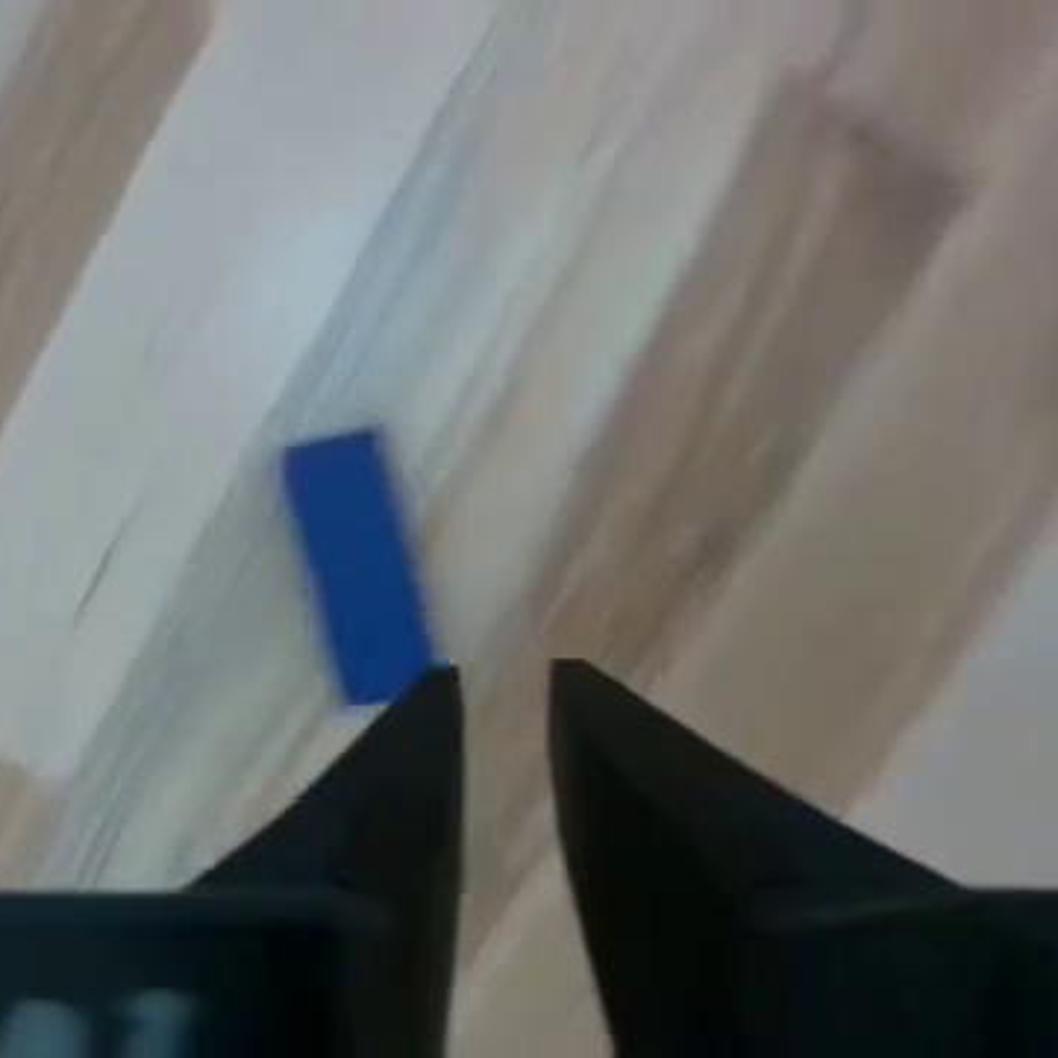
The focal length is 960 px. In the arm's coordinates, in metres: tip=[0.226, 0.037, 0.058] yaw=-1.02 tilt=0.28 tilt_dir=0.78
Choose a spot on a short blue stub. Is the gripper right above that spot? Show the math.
Short blue stub: at (357, 565)
Where the gripper would land: (493, 612)
Offset right in the image ≈ -0.025 m
Offset up in the image ≈ 0.009 m
Image right, in the arm's axes = (cos(yaw), sin(yaw)) = (cos(-1.02), sin(-1.02)) = (0.523, -0.852)
Image up, in the arm's axes = (-sin(yaw), cos(yaw)) = (0.852, 0.523)
Move = offset right × image right + offset up × image up = -0.025 × (0.523, -0.852) + 0.009 × (0.852, 0.523) = (-0.005, 0.026) m
New position = tip + move = (0.226, 0.037) + (-0.005, 0.026) = (0.221, 0.063) m
Length of the move = √((-0.005)² + 0.026²) = 0.026 m
Lined up (within 0.02 m)? 0.026 ≥ 0.02, so no
